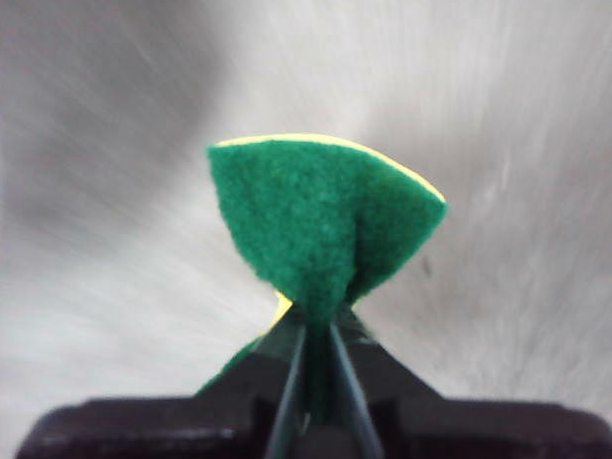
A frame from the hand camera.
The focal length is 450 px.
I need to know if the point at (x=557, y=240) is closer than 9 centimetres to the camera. No
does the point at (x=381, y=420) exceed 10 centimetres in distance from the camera No
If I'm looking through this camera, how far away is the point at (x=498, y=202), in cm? 21.0 centimetres.
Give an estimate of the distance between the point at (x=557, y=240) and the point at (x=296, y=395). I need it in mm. Roughly 165 millimetres in a straight line.
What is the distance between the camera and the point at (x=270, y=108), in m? 0.221 metres, roughly.
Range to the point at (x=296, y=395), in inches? I'd say 3.8 inches.
